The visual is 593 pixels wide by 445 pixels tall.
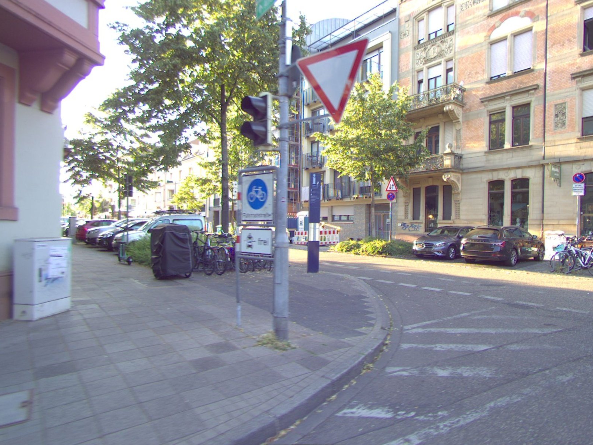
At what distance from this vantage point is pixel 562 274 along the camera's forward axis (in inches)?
449

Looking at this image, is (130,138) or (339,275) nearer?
(339,275)

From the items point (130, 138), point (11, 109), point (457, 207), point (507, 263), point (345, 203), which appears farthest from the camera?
point (345, 203)

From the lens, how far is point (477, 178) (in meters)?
20.6

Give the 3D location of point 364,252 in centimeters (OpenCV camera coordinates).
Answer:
(334, 140, 1783)

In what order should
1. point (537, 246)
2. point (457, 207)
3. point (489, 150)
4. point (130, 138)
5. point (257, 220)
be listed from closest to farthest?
1. point (257, 220)
2. point (537, 246)
3. point (489, 150)
4. point (457, 207)
5. point (130, 138)

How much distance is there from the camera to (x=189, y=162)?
178ft

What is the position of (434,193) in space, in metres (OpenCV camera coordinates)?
(8.76, -1.77, 22.92)

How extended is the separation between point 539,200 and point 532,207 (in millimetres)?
442

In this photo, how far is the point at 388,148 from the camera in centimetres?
1819

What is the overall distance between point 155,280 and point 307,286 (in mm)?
3358

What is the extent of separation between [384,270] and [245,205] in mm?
7956

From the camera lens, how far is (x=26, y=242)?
480 centimetres

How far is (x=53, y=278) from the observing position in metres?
5.14

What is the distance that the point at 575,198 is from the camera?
16927mm

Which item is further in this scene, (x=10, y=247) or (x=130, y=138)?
(x=130, y=138)

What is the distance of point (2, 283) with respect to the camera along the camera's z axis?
4912 millimetres

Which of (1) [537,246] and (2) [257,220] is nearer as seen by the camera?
(2) [257,220]

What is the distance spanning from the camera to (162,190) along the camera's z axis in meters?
63.7

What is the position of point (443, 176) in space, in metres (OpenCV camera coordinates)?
(8.43, -2.51, 20.81)

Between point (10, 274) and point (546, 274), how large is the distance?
1353cm

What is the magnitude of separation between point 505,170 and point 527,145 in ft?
5.10

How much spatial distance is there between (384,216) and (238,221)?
22.7 metres
